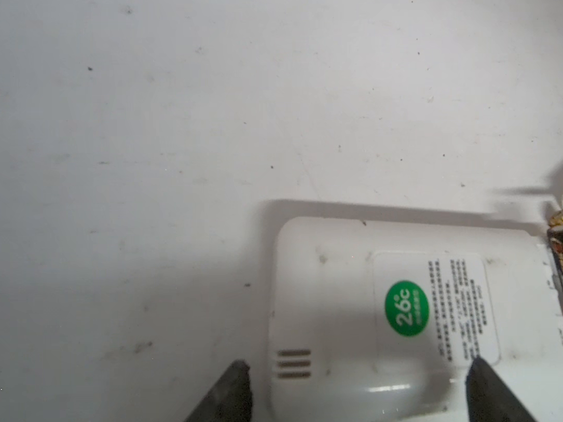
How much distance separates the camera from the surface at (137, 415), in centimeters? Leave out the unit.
10.5

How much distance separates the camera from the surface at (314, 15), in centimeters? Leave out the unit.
15.0

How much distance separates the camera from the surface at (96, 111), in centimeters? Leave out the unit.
12.4

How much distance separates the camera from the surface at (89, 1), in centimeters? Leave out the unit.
13.6

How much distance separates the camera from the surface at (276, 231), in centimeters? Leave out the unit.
12.1

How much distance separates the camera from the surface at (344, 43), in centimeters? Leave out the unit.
14.8

